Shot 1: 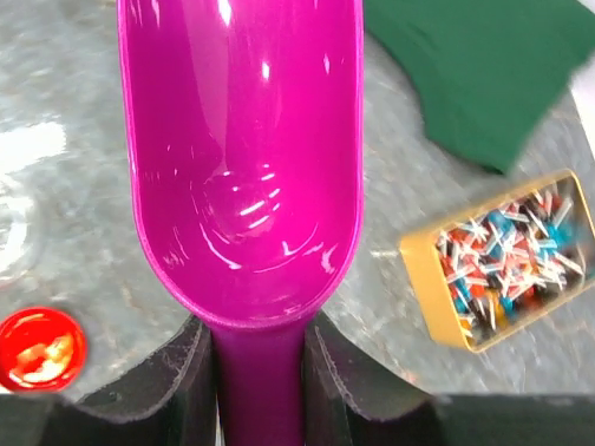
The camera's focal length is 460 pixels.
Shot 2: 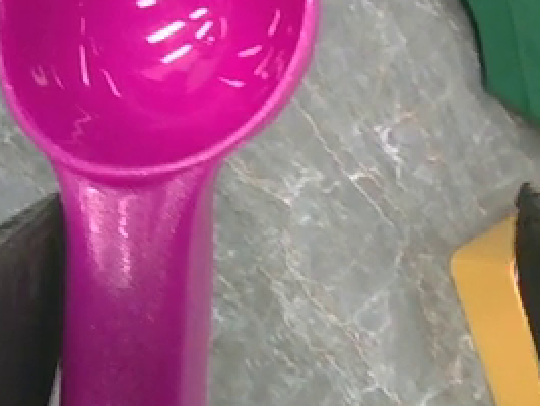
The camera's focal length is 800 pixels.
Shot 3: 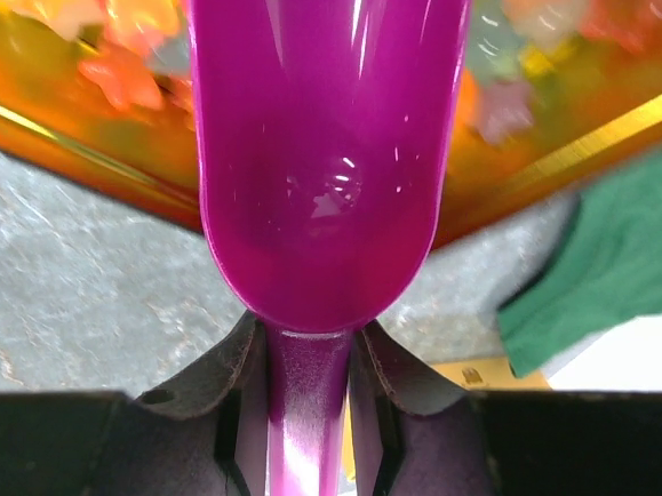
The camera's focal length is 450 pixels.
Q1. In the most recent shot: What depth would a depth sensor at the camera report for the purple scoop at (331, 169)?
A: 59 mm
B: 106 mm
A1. B

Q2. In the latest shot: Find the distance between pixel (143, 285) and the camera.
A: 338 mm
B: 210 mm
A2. B

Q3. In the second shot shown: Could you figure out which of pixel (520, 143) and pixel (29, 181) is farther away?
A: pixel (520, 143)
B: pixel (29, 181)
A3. A

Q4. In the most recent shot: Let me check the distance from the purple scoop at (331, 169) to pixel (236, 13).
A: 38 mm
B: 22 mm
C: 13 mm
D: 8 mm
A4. A

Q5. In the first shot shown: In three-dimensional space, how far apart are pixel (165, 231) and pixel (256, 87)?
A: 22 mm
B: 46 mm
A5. B

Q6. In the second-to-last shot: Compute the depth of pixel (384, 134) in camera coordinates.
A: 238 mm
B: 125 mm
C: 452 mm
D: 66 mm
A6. C

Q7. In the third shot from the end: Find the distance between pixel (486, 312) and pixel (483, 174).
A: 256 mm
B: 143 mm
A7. B

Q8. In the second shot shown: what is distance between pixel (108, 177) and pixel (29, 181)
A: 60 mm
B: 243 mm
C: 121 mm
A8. B

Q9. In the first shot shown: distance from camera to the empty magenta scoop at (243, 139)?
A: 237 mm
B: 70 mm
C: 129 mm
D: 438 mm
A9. C

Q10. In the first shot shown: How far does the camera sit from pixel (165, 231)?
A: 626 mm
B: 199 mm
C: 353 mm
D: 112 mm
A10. D

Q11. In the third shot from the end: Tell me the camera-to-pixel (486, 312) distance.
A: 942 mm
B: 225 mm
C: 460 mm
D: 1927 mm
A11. C

